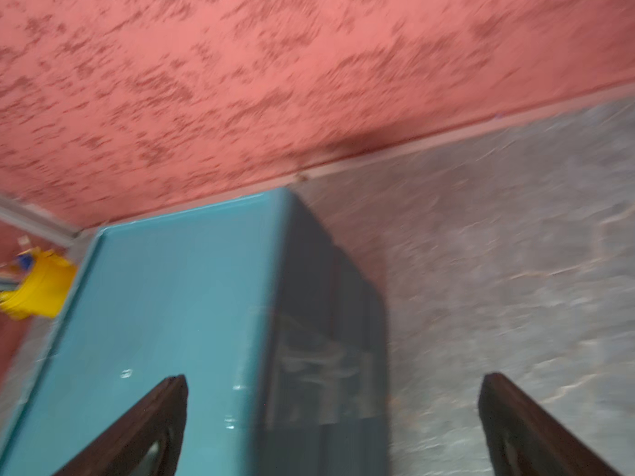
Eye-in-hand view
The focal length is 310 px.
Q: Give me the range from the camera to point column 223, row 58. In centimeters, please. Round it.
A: around 37 cm
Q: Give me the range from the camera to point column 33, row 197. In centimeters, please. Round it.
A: around 69 cm
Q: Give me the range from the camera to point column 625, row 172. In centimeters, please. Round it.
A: around 30 cm
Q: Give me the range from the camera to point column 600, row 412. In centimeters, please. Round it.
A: around 25 cm
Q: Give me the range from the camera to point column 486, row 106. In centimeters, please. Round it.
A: around 40 cm
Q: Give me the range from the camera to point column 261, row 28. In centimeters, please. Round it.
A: around 34 cm
